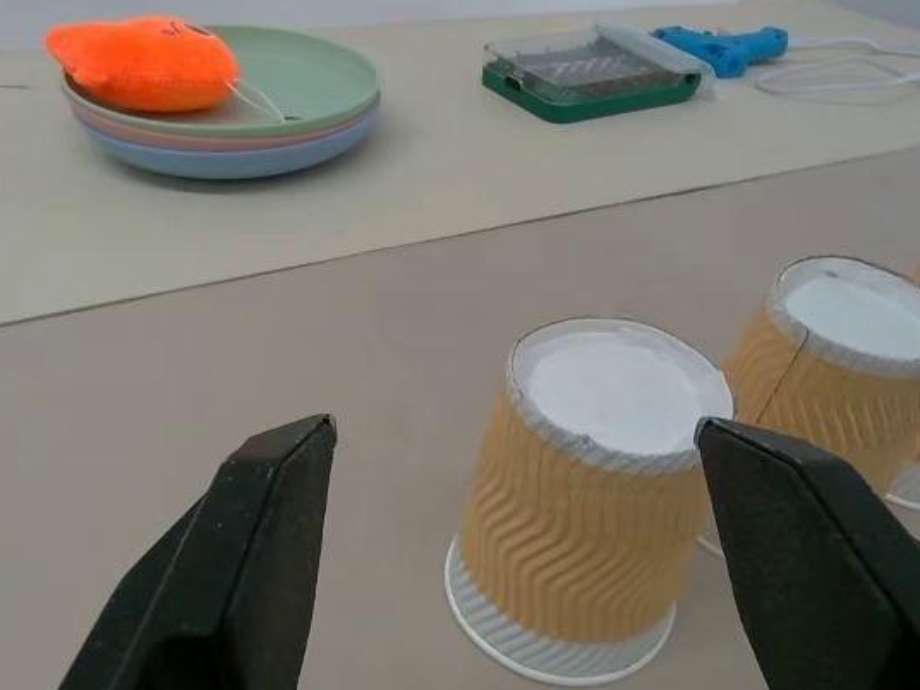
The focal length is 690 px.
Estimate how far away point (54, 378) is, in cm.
27.3
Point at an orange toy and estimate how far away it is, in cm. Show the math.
Position in the image: (143, 64)
Edge pixels: (60, 63), (236, 63)
Span in pixels = 236 - 60 = 176 px
Actual span ≈ 9.7 cm
Depth = focal length * actual span / span in pixels = 690 * 9.7 / 176 = 38.0 cm
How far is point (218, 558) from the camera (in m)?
0.07
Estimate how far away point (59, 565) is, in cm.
20.9
